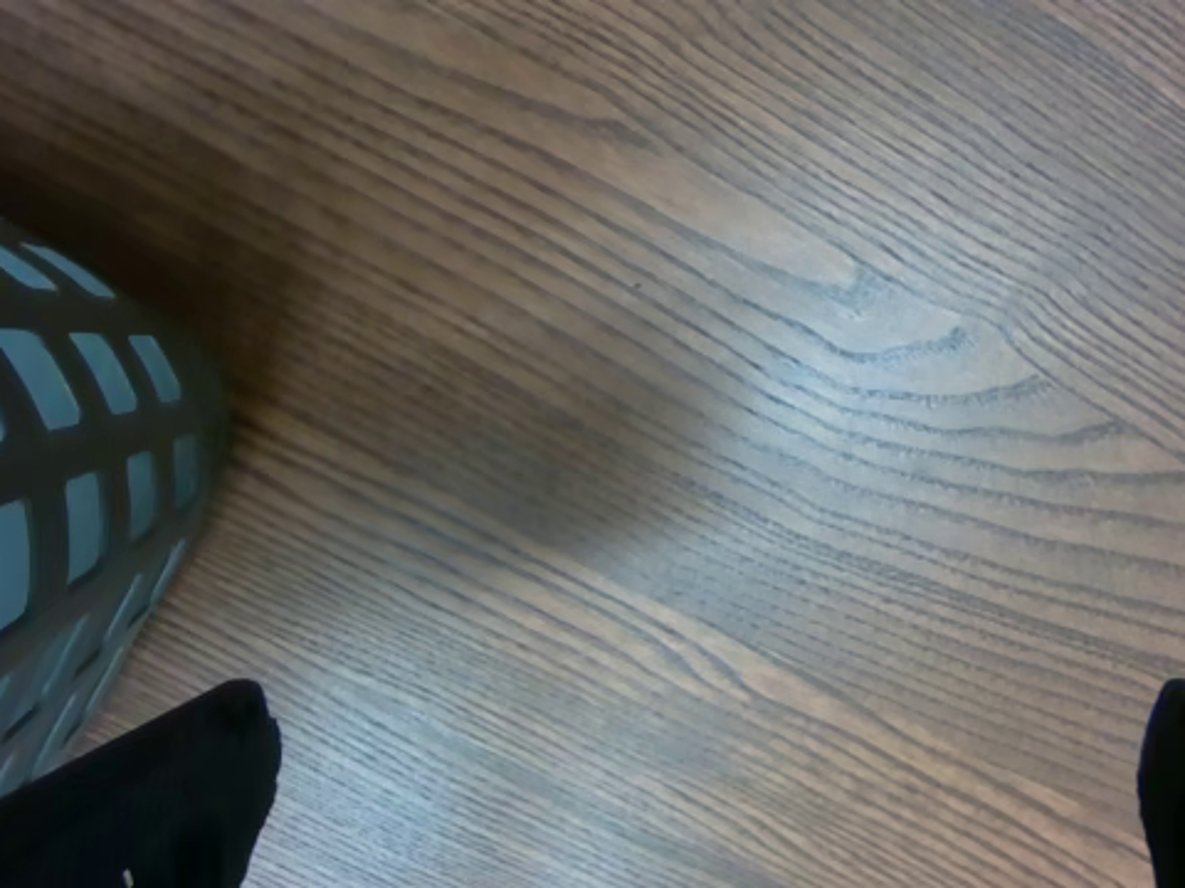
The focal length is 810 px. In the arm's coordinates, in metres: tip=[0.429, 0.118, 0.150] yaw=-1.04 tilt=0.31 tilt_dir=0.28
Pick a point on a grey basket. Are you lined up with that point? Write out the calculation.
Grey basket: pixel (48, 395)
Spot straight below the gripper: (624, 477)
Gap right in the image ≈ -0.102 m
Gap up in the image ≈ 0.036 m
Image right, in the arm's axes = (cos(yaw), sin(yaw)) = (cos(-1.04), sin(-1.04)) = (0.506, -0.862)
Image up, in the arm's axes = (-sin(yaw), cos(yaw)) = (0.862, 0.506)
Move = gap right × image right + gap up × image up = -0.102 × (0.506, -0.862) + 0.036 × (0.862, 0.506) = (-0.021, 0.106) m
Goal = tip + move = (0.429, 0.118) + (-0.021, 0.106) = (0.408, 0.224) m
Distance to move = √((-0.021)² + 0.106²) = 0.108 m
Lined up (within 0.02 m)? 0.108 ≥ 0.02, so no
